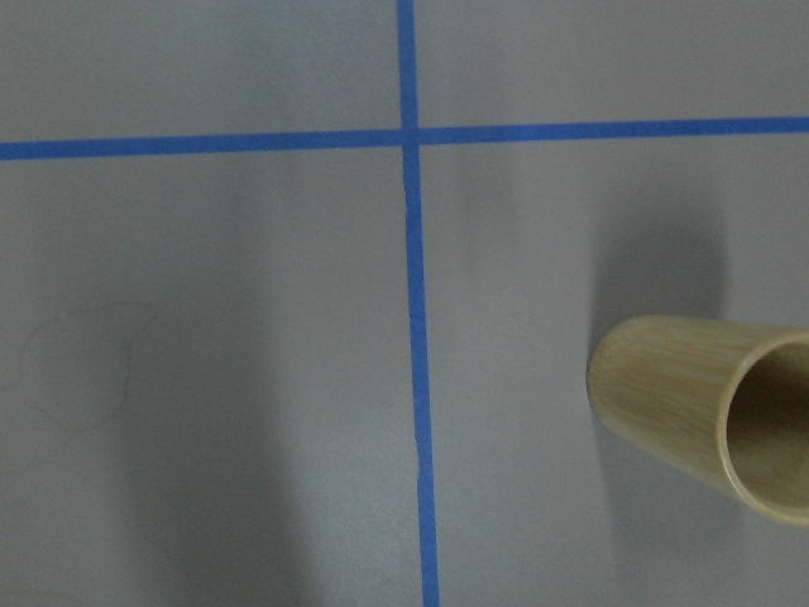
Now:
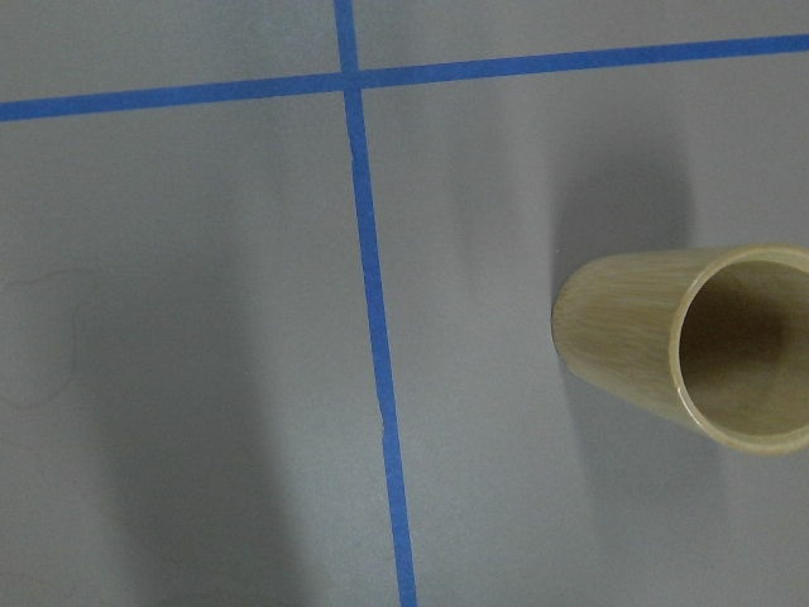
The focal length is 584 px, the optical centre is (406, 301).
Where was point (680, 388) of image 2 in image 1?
[725, 461]
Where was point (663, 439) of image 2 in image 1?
[687, 495]
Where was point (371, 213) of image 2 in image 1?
[420, 262]
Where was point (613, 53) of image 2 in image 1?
[659, 124]
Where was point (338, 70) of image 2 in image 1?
[398, 126]
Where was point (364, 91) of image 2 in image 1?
[422, 147]
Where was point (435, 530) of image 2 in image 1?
[463, 572]
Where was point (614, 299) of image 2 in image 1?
[657, 365]
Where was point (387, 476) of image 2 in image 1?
[420, 516]
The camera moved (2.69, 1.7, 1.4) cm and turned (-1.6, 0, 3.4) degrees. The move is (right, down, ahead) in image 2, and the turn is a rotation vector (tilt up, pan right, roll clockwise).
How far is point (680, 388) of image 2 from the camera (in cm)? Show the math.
In image 1: (725, 461)
Lens distortion: small
Without the rotation = (725, 461) rotated by (1.6, 0, -3.4) degrees = (731, 425)
Parallax in x = 731 - 680 = 51 px
Pixels from centre = 731 - 406 = 325 px
Depth = (focal length × move right - pixels from centre × move ahead) / parallax = (584 × 2.69 - 325 × 1.4) / 51 = (1570.96 - 455) / 51 = 1115.96 / 51 = 21.9 cm
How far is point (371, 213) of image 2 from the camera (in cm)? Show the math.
In image 1: (420, 262)
Lens distortion: small
Without the rotation = (420, 262) rotated by (1.6, 0, -3.4) degrees = (417, 245)
Parallax in x = 417 - 371 = 46 px
Pixels from centre = 417 - 406 = 11 px
Depth = (focal length × move right - pixels from centre × move ahead) / parallax = (584 × 2.69 - 11 × 1.4) / 46 = (1570.96 - 15.4) / 46 = 1555.56 / 46 = 33.8 cm
